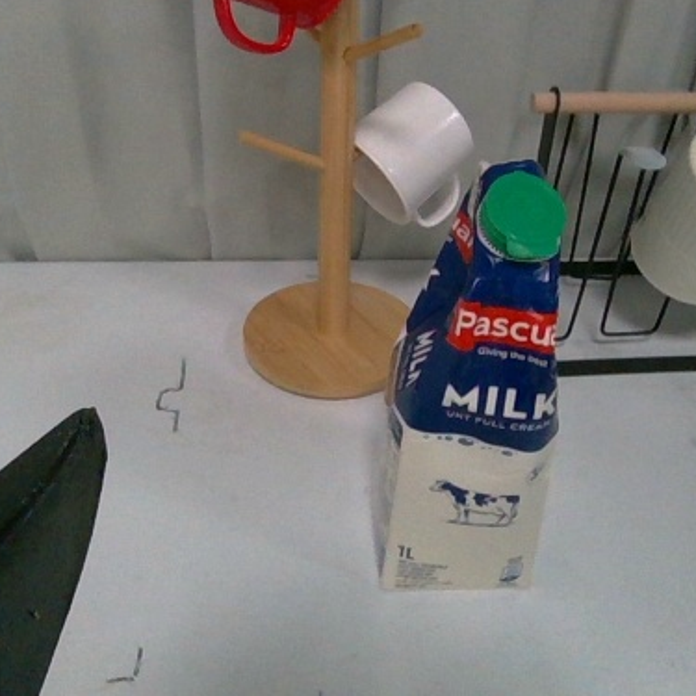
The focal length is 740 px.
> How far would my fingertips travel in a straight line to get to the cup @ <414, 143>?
The distance from the fingertips to the cup @ <414, 143> is 36.5cm.
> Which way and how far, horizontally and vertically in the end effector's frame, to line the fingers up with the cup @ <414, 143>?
To center the cup @ <414, 143> on the tool axis, the gripper moves 4.5cm to the right and 9.4cm down.
